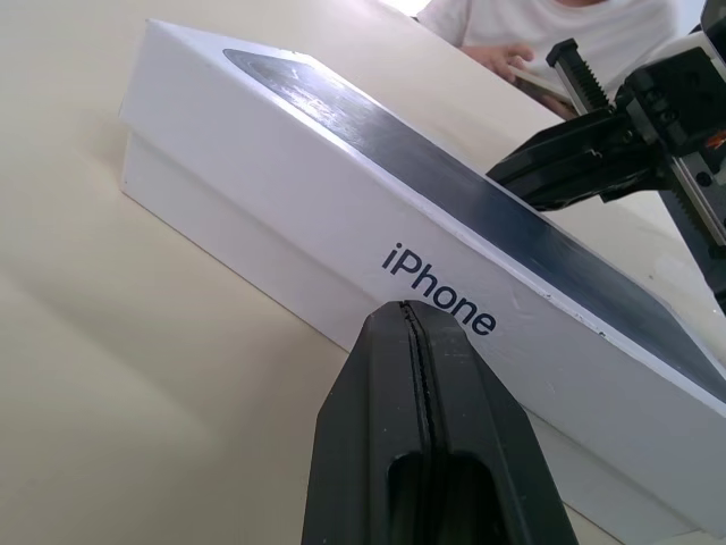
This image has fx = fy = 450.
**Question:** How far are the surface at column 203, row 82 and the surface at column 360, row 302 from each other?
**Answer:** around 61 mm

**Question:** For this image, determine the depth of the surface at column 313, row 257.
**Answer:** around 104 mm

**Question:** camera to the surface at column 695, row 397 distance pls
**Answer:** around 93 mm

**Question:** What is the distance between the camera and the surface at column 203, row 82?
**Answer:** around 98 mm

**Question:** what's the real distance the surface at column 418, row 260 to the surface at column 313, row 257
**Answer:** around 24 mm

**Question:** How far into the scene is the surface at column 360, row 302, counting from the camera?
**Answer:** around 110 mm

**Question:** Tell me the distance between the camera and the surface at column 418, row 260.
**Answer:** around 96 mm

